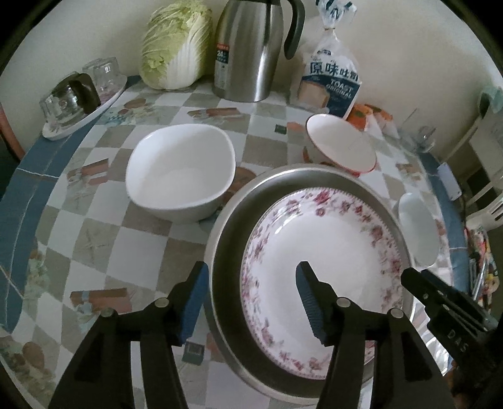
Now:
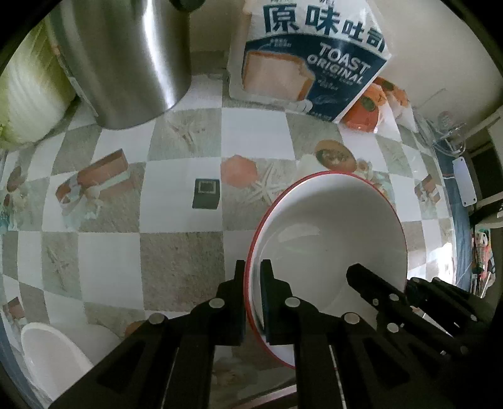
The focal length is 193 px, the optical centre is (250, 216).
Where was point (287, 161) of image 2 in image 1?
hidden
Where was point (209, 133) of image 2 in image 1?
[280, 113]
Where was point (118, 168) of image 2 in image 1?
[234, 112]
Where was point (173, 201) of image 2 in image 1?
[264, 128]
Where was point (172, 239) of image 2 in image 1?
[263, 139]
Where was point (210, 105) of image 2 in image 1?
[280, 104]
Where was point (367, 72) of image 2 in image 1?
[352, 91]
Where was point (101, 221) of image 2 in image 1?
[223, 127]
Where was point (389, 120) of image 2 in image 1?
[374, 124]
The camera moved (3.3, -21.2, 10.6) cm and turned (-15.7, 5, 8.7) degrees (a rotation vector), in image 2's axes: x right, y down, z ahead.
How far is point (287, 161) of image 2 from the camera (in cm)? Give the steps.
Match in image 1: hidden, so can't triangulate
Estimated depth ~ 16.8 cm
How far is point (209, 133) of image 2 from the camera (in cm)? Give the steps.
Match in image 1: (280, 113)
Lens distortion: too large to triangulate
Estimated depth ~ 16.2 cm
